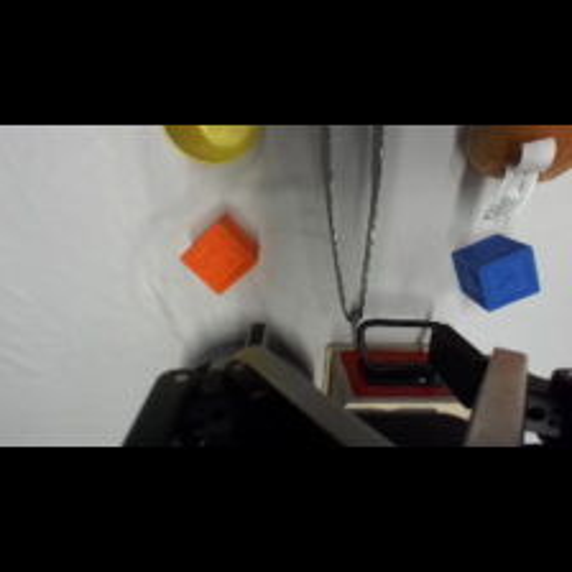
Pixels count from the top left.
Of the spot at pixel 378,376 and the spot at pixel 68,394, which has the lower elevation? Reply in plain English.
The spot at pixel 68,394 is lower.
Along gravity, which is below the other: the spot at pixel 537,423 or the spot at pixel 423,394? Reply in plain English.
It's the spot at pixel 423,394.
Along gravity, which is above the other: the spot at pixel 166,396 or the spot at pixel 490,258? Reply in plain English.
It's the spot at pixel 166,396.
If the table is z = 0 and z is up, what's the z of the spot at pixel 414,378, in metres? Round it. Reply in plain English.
It's 0.06 meters up.
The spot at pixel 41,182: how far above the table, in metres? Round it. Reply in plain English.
Its height is 0.00 meters.
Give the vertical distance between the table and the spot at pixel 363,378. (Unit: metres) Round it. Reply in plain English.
It's 0.06 meters up.
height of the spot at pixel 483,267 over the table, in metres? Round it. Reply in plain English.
It's 0.05 meters up.
